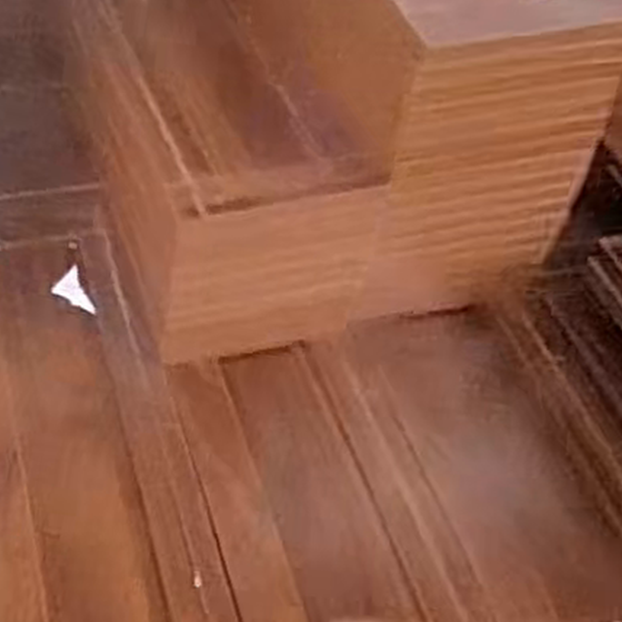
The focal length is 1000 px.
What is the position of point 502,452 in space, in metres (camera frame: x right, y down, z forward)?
(0.146, 0.111, 0.790)

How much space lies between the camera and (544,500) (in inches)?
30.25

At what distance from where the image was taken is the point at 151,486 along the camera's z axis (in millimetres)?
717

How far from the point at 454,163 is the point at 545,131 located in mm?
68

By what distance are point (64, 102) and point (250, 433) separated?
1.581 feet

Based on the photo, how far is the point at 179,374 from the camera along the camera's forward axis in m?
0.793

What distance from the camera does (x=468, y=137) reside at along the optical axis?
0.751 metres

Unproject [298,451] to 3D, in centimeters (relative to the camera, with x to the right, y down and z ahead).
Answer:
(-1.1, 10.9, 77.1)

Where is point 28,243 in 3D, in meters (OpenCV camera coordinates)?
(-0.245, -0.059, 0.843)

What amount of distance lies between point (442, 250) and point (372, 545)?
0.249 m

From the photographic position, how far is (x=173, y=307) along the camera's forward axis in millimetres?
755

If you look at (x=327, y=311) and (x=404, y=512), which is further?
(x=327, y=311)

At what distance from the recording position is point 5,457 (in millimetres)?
707

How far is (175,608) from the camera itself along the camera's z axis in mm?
650

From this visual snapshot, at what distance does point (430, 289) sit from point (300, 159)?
17.7cm

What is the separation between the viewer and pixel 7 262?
833 millimetres

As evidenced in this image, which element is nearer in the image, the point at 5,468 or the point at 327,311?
the point at 5,468

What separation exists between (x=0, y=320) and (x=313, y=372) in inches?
10.28

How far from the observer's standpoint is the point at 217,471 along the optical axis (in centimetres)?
73.4

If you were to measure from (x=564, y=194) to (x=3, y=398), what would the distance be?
0.465m

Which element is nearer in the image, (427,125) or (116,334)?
(427,125)
